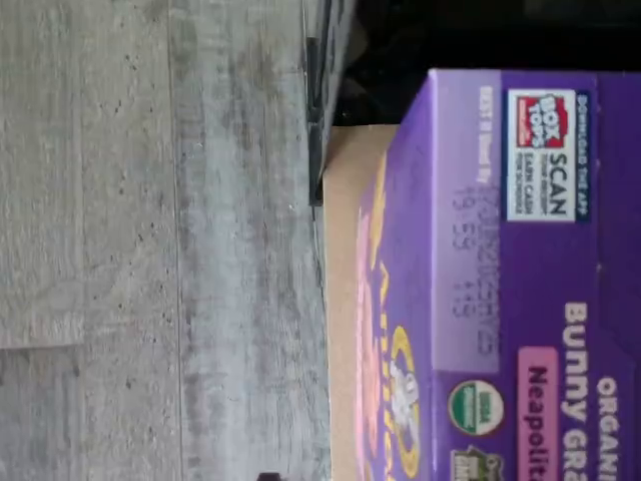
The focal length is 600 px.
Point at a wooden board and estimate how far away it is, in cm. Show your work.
Location: (252, 320)
Edges: (179, 242), (314, 238)
Size in pixels = √((314 - 179)² + (242 - 238)²) = 135 px
Actual size ≈ 8.5 cm
Depth = focal length · actual size / size in pixels = 600 · 8.5 / 135 = 37.8 cm
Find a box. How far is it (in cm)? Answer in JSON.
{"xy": [495, 288], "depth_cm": 11.2}
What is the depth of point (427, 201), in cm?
11.8
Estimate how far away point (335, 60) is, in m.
0.179
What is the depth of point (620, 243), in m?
0.113
